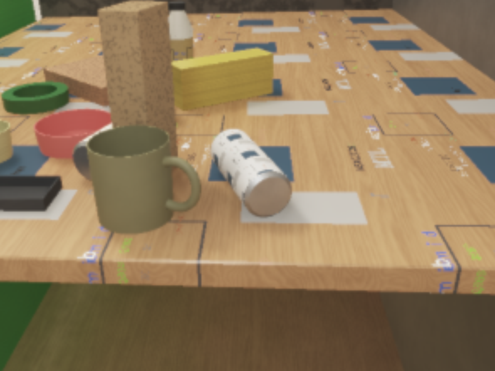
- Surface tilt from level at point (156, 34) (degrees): 90
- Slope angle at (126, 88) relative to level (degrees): 90
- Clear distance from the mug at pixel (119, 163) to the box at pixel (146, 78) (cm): 1.6
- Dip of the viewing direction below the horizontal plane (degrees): 28
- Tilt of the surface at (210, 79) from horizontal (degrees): 90
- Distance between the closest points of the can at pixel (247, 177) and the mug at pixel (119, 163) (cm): 4.6
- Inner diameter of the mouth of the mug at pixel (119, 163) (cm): 8.2
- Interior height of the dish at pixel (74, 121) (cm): 3.2
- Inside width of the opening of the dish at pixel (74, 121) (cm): 10.8
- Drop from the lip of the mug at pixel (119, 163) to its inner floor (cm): 7.9
